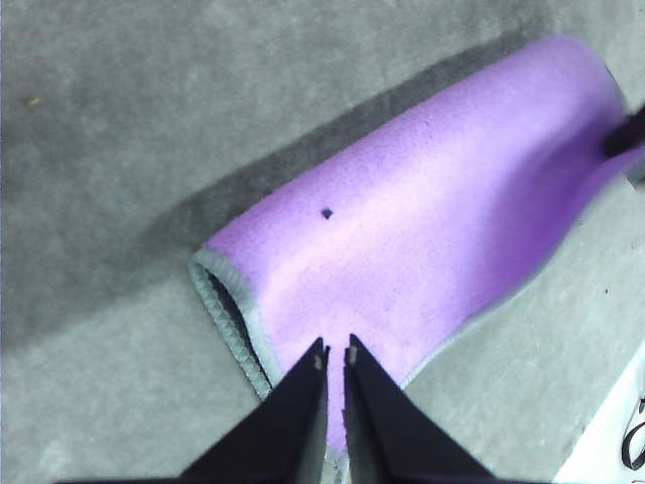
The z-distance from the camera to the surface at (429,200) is 19.9 cm.
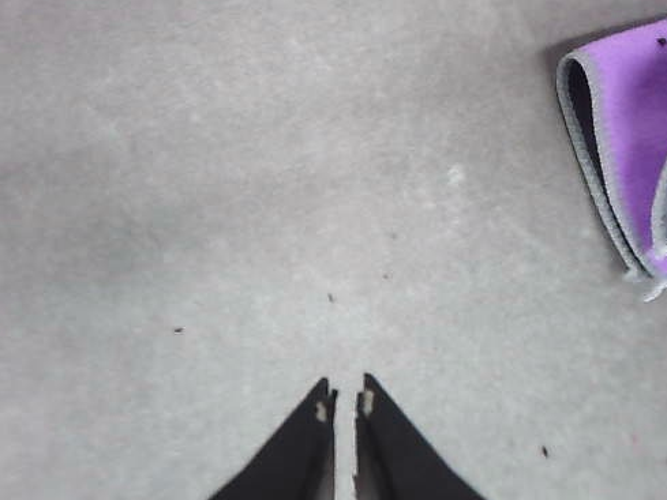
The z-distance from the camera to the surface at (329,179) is 30.4 cm.
